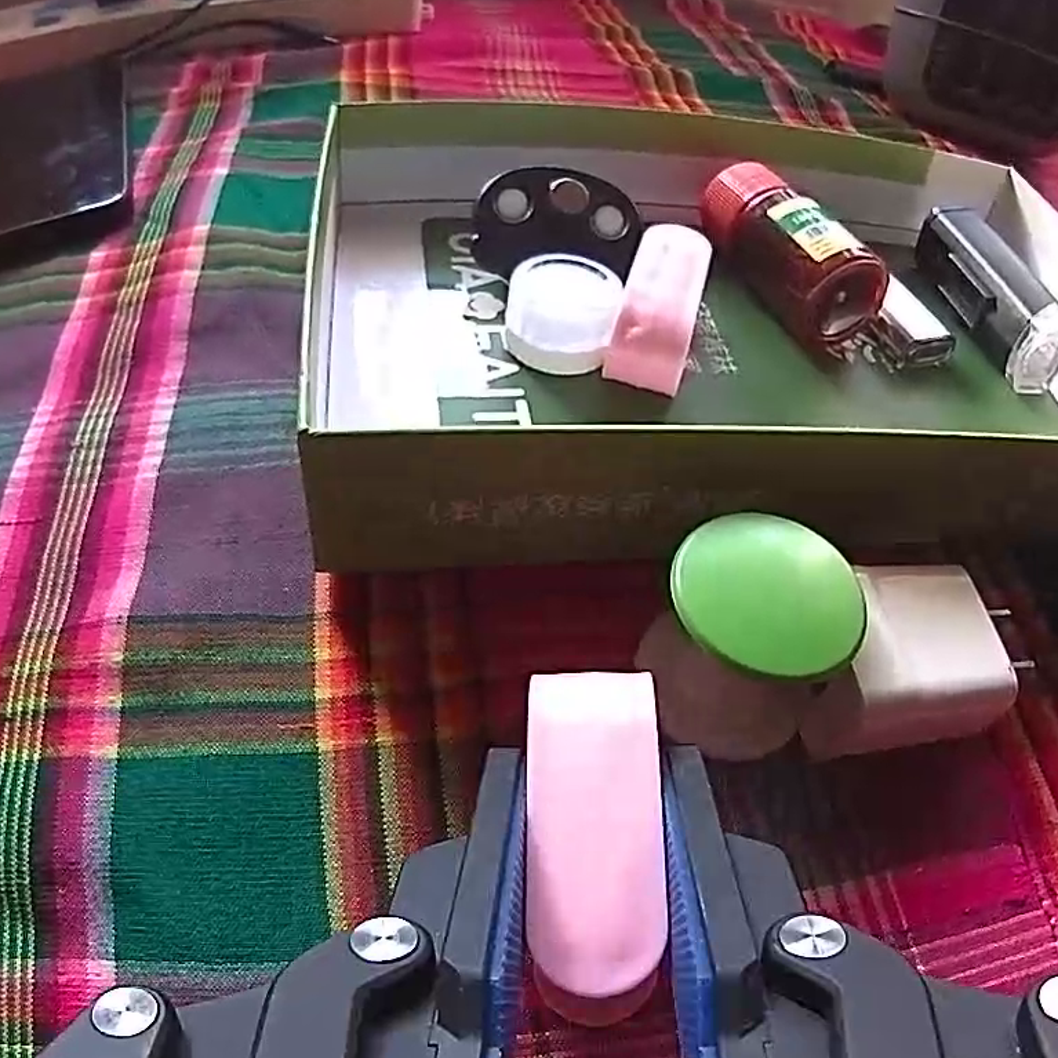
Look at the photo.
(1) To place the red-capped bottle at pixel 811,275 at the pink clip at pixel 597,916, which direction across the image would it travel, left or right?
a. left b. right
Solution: a
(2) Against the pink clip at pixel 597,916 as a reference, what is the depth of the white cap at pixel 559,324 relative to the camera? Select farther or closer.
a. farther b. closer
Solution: a
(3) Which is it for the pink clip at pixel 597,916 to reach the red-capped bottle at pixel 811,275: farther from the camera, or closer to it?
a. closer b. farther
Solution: b
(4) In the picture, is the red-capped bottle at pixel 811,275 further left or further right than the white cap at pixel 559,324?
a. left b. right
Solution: b
